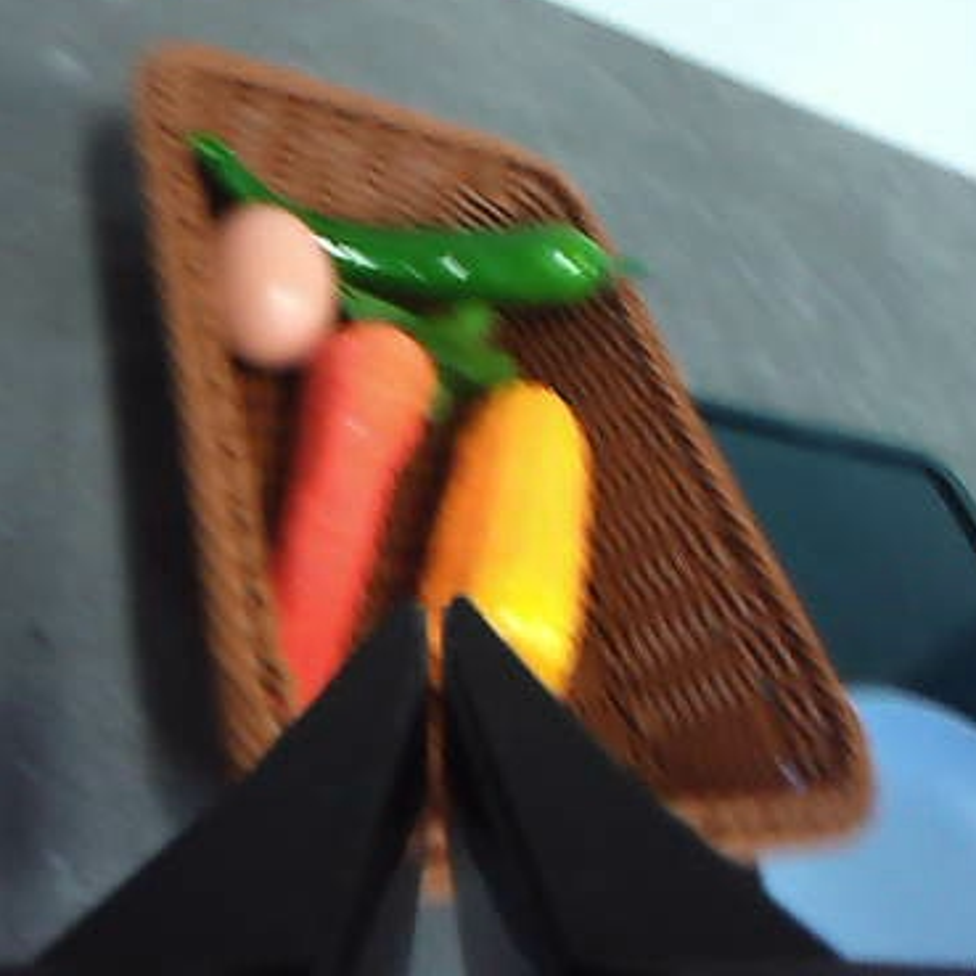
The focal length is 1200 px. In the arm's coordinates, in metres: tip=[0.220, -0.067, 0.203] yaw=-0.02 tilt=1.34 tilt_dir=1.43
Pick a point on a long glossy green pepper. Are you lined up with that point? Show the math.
Long glossy green pepper: pixel (443, 255)
Going straight down, the gripper lands: below the picture
Offset right in the picture ≈ 0.067 m
Offset up in the picture ≈ 0.306 m
Picture right, in the arm's axes = (cos(yaw), sin(yaw)) = (cos(-0.02), sin(-0.02)) = (1.000, -0.020)
Picture up, in the arm's axes = (-sin(yaw), cos(yaw)) = (0.020, 1.000)
Move = offset right · picture right + offset up · picture up = 0.067 · (1.000, -0.020) + 0.306 · (0.020, 1.000) = (0.073, 0.305) m
New position = tip + move = (0.220, -0.067) + (0.073, 0.305) = (0.293, 0.238) m
Length of the move = √(0.073² + 0.305²) = 0.314 m
Lined up (within 0.02 m)? 0.314 ≥ 0.02, so no
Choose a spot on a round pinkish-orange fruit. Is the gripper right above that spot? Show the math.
Round pinkish-orange fruit: pixel (273, 284)
Going straight down, the gripper lands: below the picture
Offset right in the picture ≈ 0.005 m
Offset up in the picture ≈ 0.242 m
Picture right, in the arm's axes = (cos(yaw), sin(yaw)) = (cos(-0.02), sin(-0.02)) = (1.000, -0.020)
Picture up, in the arm's axes = (-sin(yaw), cos(yaw)) = (0.020, 1.000)
Move = offset right · picture right + offset up · picture up = 0.005 · (1.000, -0.020) + 0.242 · (0.020, 1.000) = (0.010, 0.242) m
New position = tip + move = (0.220, -0.067) + (0.010, 0.242) = (0.230, 0.175) m
Length of the move = √(0.010² + 0.242²) = 0.242 m
Lined up (within 0.02 m)? 0.242 ≥ 0.02, so no
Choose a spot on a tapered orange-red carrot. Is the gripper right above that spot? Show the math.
Tapered orange-red carrot: pixel (345, 490)
Going straight down, the gripper lands: below the picture
Offset right in the picture ≈ 0.041 m
Offset up in the picture ≈ 0.174 m
Picture right, in the arm's axes = (cos(yaw), sin(yaw)) = (cos(-0.02), sin(-0.02)) = (1.000, -0.020)
Picture up, in the arm's axes = (-sin(yaw), cos(yaw)) = (0.020, 1.000)
Move = offset right · picture right + offset up · picture up = 0.041 · (1.000, -0.020) + 0.174 · (0.020, 1.000) = (0.044, 0.173) m
New position = tip + move = (0.220, -0.067) + (0.044, 0.173) = (0.264, 0.106) m
Length of the move = √(0.044² + 0.173²) = 0.179 m
Lined up (within 0.02 m)? 0.179 ≥ 0.02, so no
